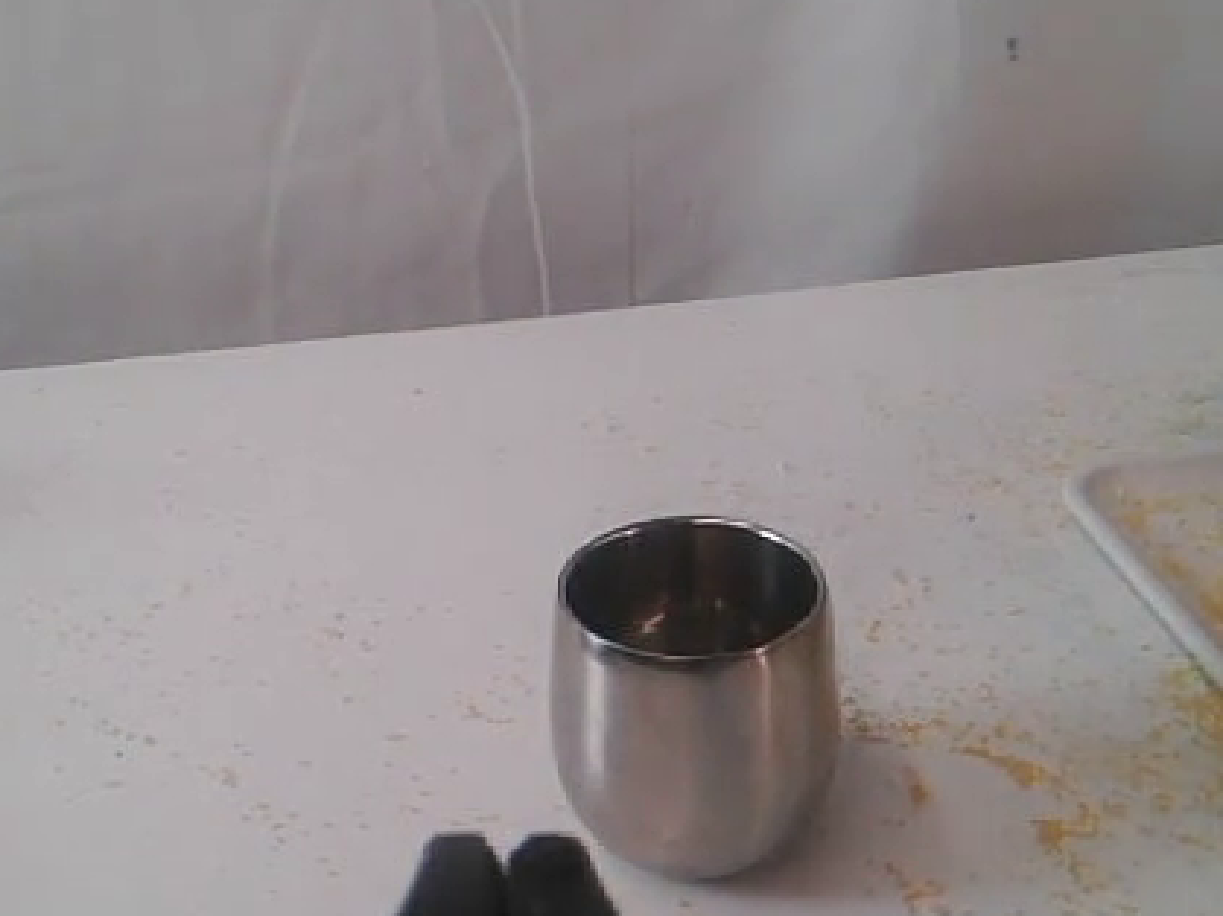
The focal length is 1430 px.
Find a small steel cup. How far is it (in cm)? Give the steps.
Pixel: (693, 622)
Opposite edges: (696, 520), (696, 876)
Span in the image = 876 - 520 = 356 px
Physical span ~ 9.3 cm
Distance from the camera = focal length * physical span / span in the image = 1430 * 9.3 / 356 = 37.4 cm
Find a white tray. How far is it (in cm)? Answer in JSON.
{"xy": [1160, 517], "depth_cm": 51.3}
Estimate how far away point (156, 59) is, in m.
0.73
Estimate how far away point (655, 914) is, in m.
0.36
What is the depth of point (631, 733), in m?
0.34
